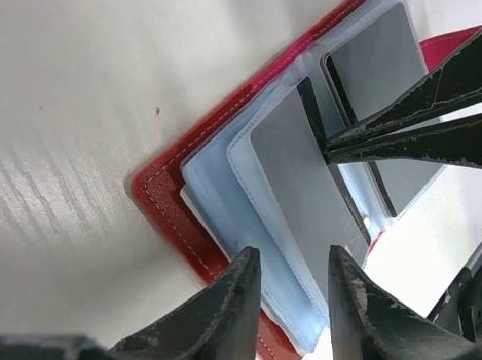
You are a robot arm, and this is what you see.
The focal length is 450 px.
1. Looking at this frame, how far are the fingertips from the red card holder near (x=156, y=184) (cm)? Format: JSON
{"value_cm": 5.0}
